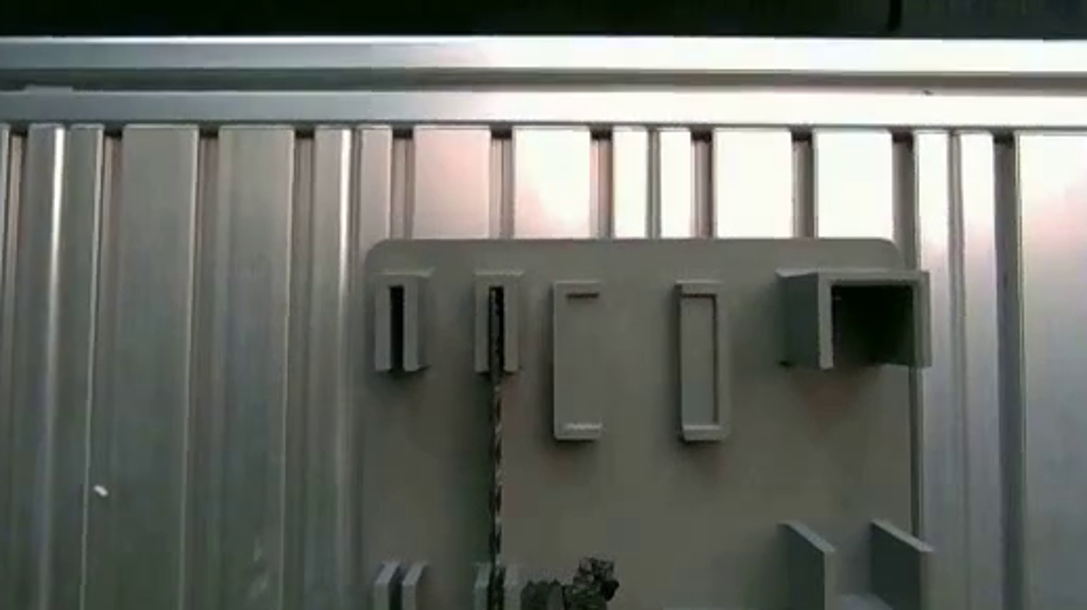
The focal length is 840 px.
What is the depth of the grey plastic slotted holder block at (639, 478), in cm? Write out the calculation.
Physical size ≈ 21.0 cm
Edge pixels: (359, 478), (909, 478)
Size in pixels = 909 - 359 = 550 px
Distance from the camera = focal length * physical size / size in pixels = 840 * 21.0 / 550 = 32.1 cm
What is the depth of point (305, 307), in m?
0.330
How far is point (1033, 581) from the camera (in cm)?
31.6
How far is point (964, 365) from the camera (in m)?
0.322
